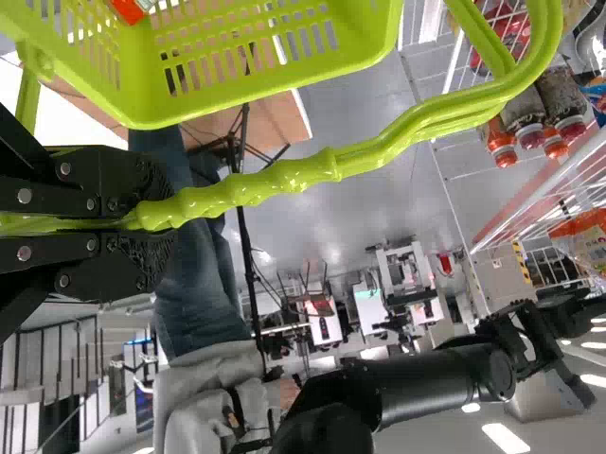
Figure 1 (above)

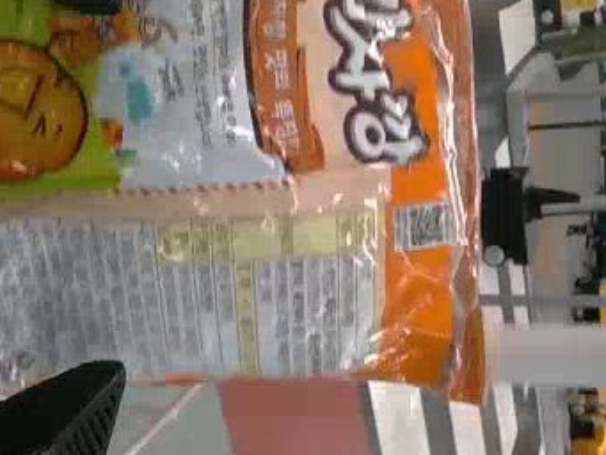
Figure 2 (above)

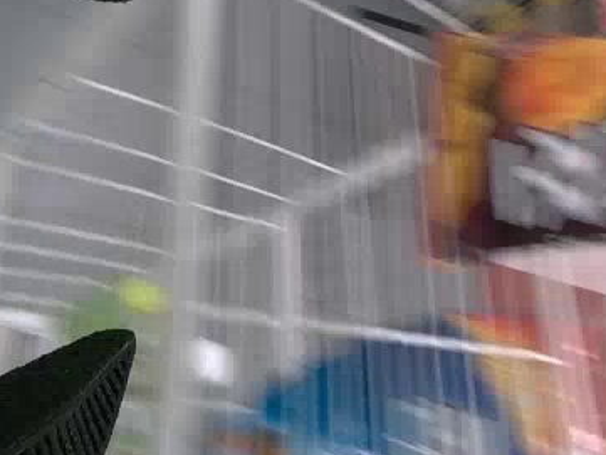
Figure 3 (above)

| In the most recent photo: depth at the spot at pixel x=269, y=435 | 44 cm |
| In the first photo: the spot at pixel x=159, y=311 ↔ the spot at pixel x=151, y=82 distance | 99 cm |
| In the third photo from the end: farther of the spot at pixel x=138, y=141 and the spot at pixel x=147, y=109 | the spot at pixel x=138, y=141 |
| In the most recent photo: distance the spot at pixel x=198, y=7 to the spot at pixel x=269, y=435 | 28 cm |
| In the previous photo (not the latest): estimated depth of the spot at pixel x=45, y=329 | 20 cm |
